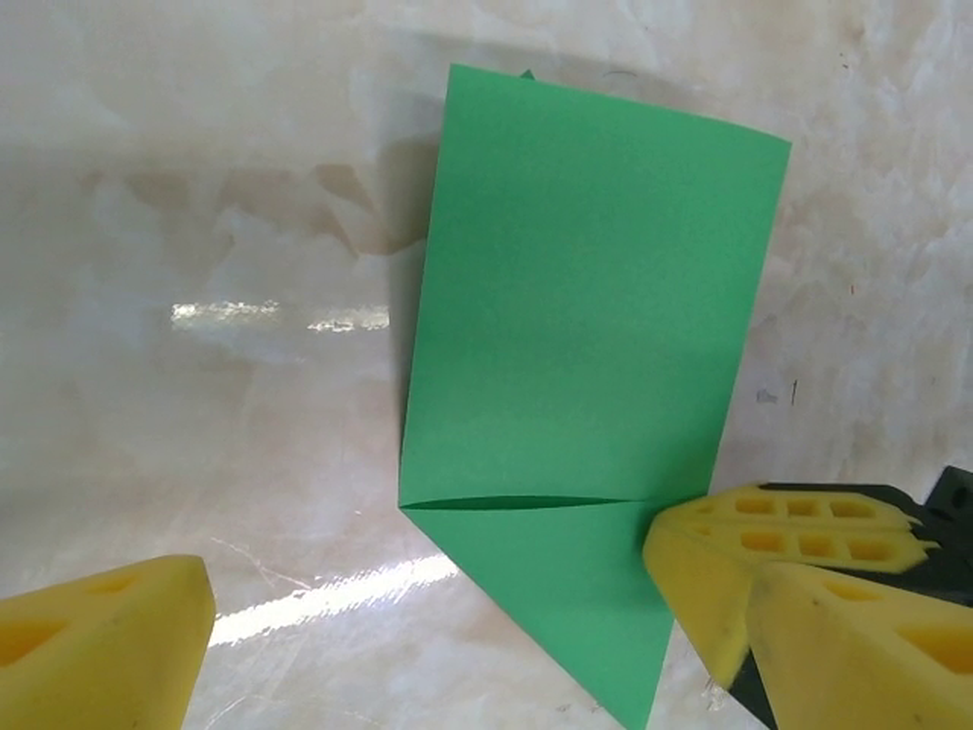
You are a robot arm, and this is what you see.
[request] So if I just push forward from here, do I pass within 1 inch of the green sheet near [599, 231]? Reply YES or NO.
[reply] NO.
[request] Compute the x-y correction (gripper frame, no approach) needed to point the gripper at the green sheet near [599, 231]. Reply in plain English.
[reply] You'd move 1.0 inches to the right and 1.6 inches up.
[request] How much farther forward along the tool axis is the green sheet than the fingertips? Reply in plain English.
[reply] It's 2.5 inches.
